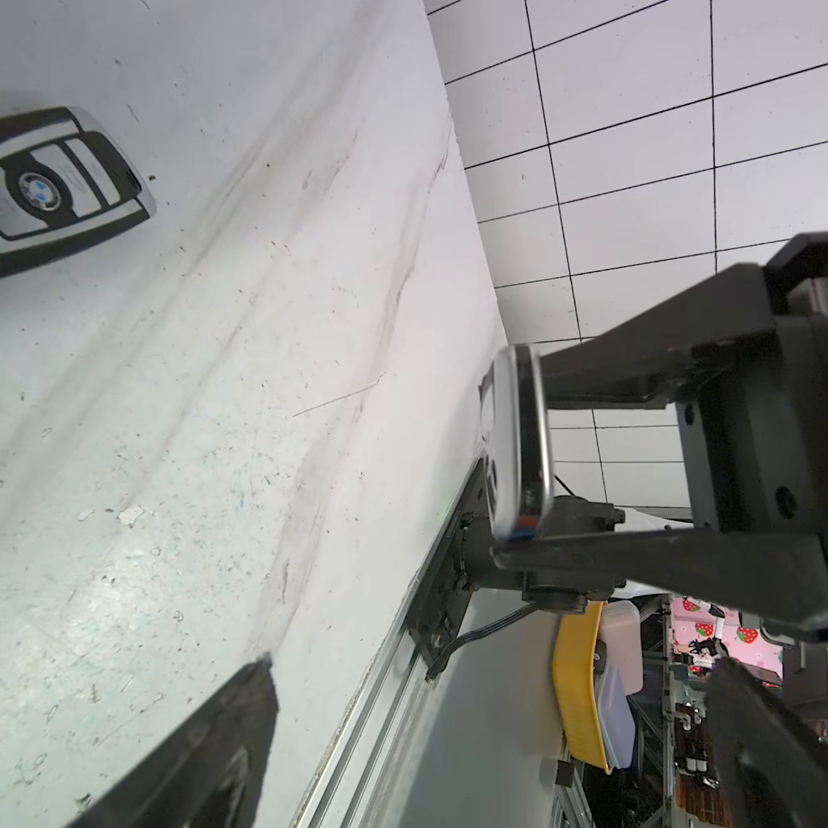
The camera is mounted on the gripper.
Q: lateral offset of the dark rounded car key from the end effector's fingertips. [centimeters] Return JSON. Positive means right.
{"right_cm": -14.7}
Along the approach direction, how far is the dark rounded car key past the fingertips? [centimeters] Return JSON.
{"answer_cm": 10.1}
